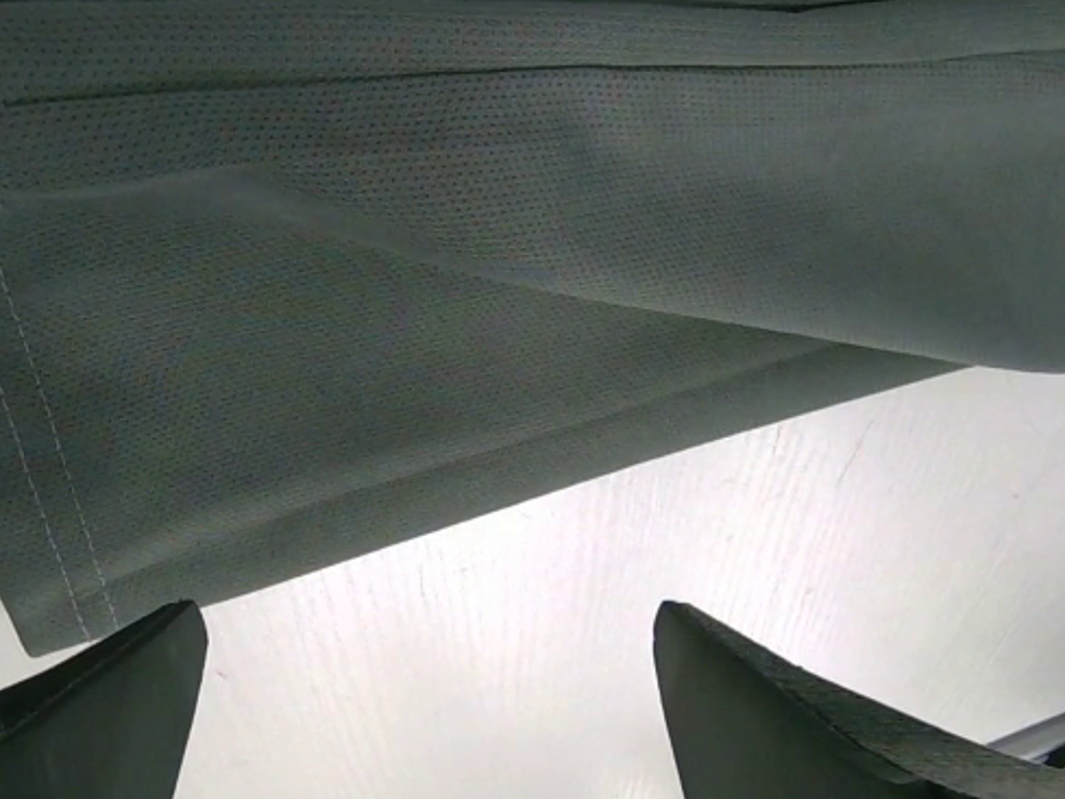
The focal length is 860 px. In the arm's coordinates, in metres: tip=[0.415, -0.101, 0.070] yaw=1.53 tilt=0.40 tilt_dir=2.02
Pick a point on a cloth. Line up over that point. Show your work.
Cloth: pixel (203, 294)
Spot straight below the gripper: (344, 455)
Gap right in the picture ≈ -0.024 m
Gap up in the picture ≈ 0.041 m
Picture right, in the arm's axes = (cos(yaw), sin(yaw)) = (cos(1.53), sin(1.53)) = (0.041, 0.999)
Picture up, in the arm's axes = (-sin(yaw), cos(yaw)) = (-0.999, 0.041)
Move = gap right × picture right + gap up × picture up = -0.024 × (0.041, 0.999) + 0.041 × (-0.999, 0.041) = (-0.042, -0.022) m
Goal = tip + move = (0.415, -0.101) + (-0.042, -0.022) = (0.373, -0.123) m
Length of the move = √((-0.042)² + (-0.022)²) = 0.047 m
Lined up before the move (within 0.02 m)? 0.047 ≥ 0.02, so no
